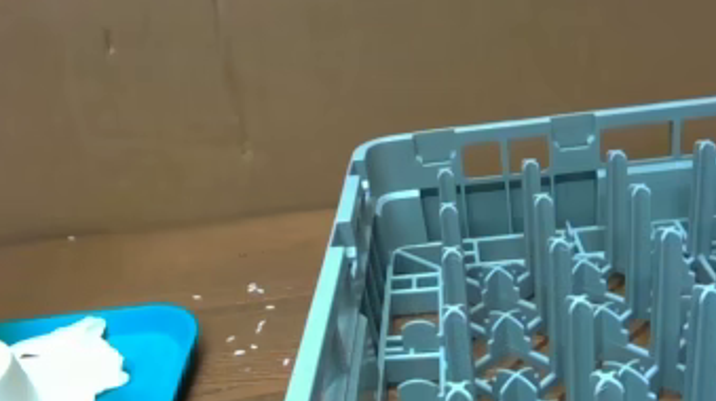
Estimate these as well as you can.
<question>distance from camera to pixel (429, 231)? Round it.</question>
<answer>50 centimeters</answer>
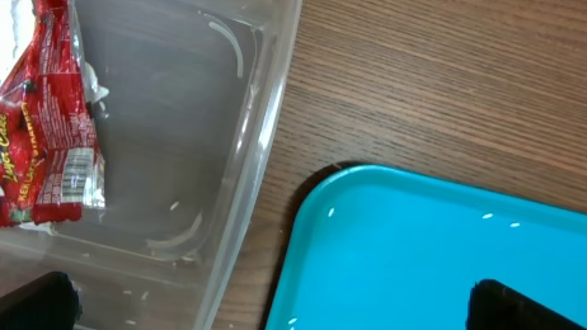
<question>distance from camera to pixel (81, 263)? Round it.</question>
<answer>26 centimeters</answer>
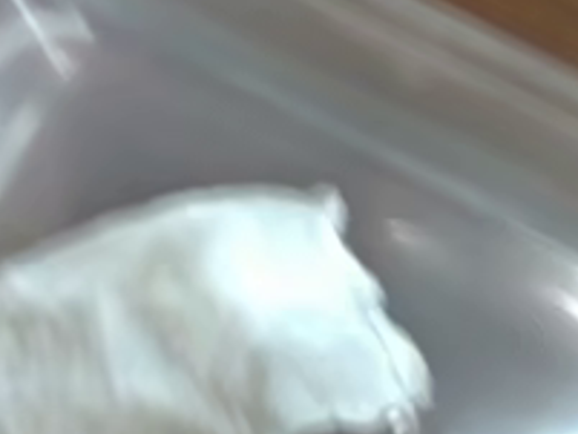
<question>distance from camera to pixel (392, 300)? Round it.</question>
<answer>32 centimeters</answer>
